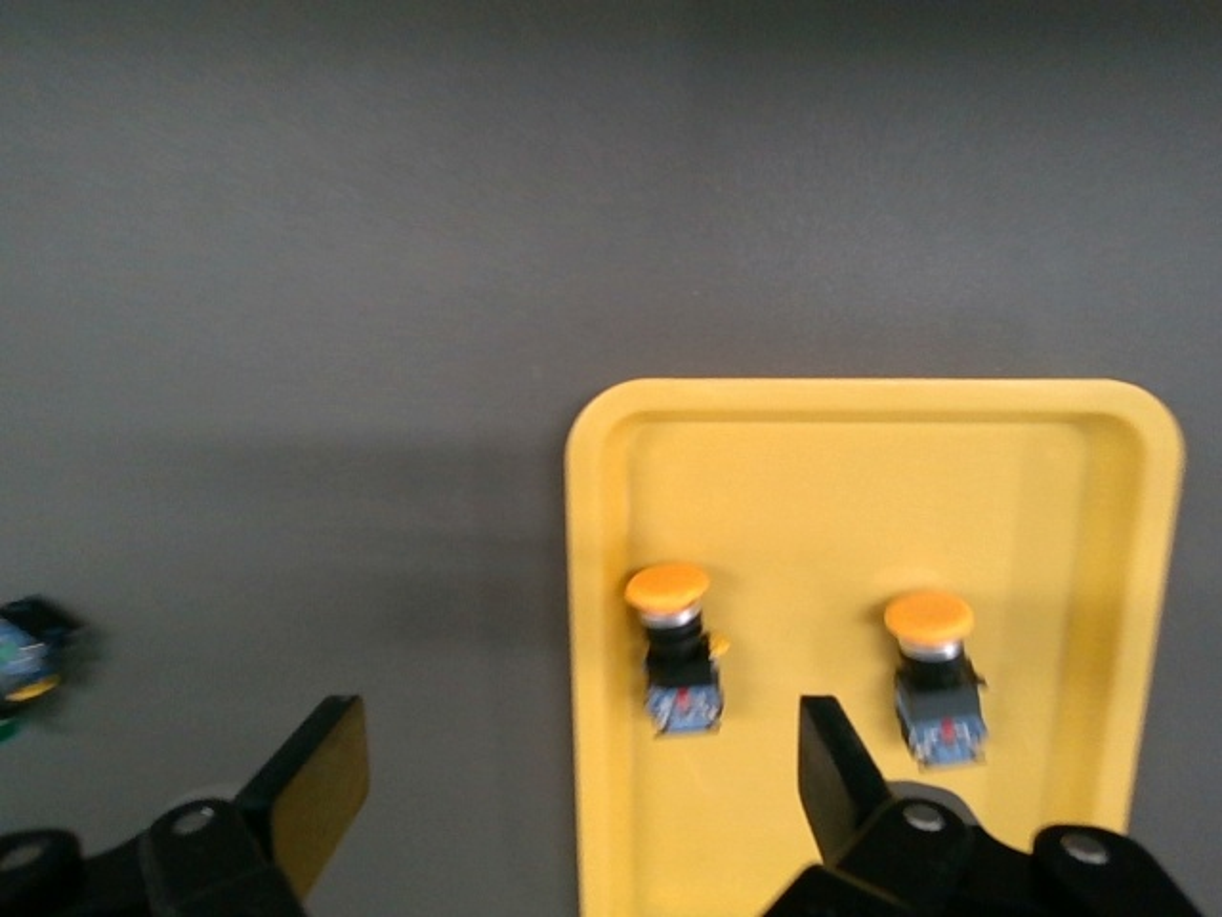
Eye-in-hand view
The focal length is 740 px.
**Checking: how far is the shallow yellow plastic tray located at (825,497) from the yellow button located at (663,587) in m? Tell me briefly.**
Best guess: 0.090 m.

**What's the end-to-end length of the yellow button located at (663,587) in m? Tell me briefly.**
It's about 0.039 m long.

